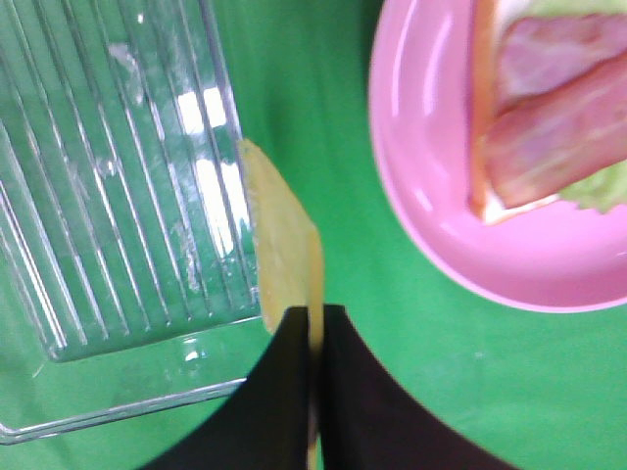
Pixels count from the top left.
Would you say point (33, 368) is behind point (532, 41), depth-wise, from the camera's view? yep
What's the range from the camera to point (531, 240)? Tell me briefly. The camera's distance to point (531, 240) comes out to 9.8 inches.
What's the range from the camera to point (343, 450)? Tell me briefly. Point (343, 450) appears at a camera distance of 2.5 inches.
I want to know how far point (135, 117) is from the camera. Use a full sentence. Relative to the camera, point (135, 117) sits at a depth of 8.8 inches.
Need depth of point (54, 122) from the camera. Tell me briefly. From the lens, point (54, 122) is about 8.7 inches away.
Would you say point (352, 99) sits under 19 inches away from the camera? yep
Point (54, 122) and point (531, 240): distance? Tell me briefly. The Euclidean distance from point (54, 122) to point (531, 240) measures 9.3 inches.
